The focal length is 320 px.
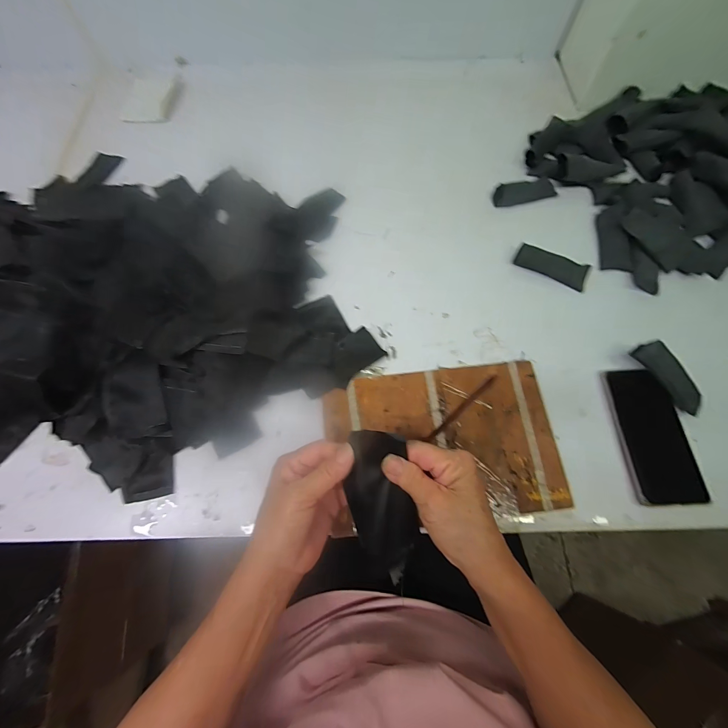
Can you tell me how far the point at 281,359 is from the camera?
1.304 ft

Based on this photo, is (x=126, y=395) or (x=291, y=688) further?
(x=126, y=395)

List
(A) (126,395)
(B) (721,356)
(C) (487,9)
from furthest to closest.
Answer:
(C) (487,9), (B) (721,356), (A) (126,395)

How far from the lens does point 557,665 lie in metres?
0.215

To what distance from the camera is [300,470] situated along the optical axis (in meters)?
0.259

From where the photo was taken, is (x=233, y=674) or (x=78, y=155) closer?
(x=233, y=674)

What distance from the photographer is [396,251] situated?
49.8 centimetres

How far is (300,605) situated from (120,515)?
0.762 feet

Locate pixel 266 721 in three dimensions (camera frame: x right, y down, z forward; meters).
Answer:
(-0.080, 0.296, 0.264)

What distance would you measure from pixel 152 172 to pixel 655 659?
51.45 inches

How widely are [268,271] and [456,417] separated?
1.021ft

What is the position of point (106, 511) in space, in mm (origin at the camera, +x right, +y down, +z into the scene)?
(-294, 168, 364)

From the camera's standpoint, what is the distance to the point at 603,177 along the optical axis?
531 mm

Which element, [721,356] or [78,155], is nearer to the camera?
[721,356]

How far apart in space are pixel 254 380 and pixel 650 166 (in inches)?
27.54

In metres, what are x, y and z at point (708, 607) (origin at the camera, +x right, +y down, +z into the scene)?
(1.008, 0.713, 0.933)

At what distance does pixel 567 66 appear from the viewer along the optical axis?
0.625m

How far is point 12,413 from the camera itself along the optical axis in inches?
15.01

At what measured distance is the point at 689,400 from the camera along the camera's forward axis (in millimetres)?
388

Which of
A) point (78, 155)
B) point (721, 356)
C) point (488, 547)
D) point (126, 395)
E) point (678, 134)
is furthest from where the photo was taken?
point (78, 155)

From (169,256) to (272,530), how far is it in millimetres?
330

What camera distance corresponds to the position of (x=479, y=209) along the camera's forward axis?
0.519 meters

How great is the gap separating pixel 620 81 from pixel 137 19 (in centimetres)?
88.6
